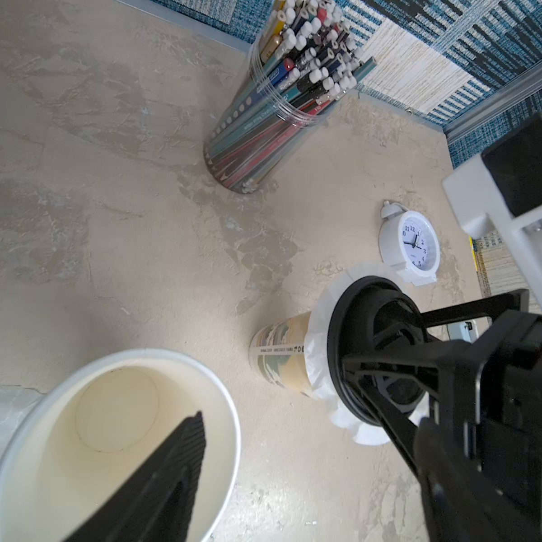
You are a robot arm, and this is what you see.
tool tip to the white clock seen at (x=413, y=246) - 45 cm
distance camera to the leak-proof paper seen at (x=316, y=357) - 20 cm
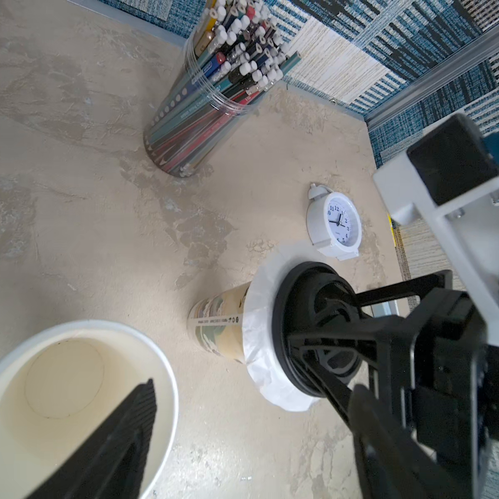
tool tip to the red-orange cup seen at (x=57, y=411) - 25 cm
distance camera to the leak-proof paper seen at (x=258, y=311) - 20 cm
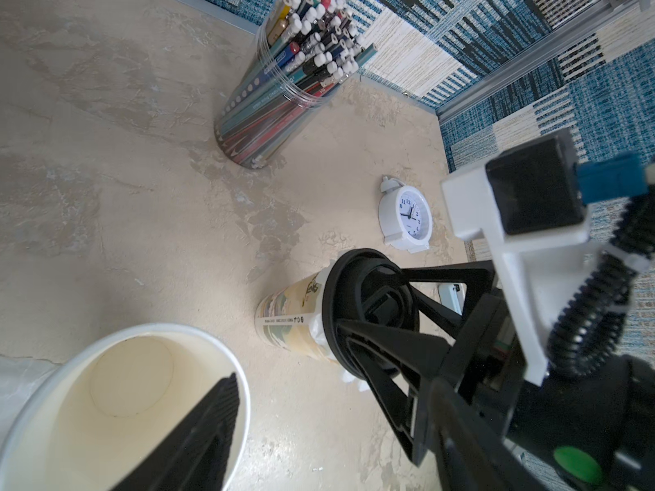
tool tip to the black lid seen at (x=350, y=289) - 10 cm
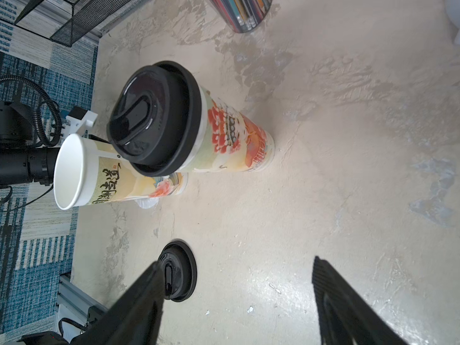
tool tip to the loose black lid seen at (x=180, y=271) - 29 cm
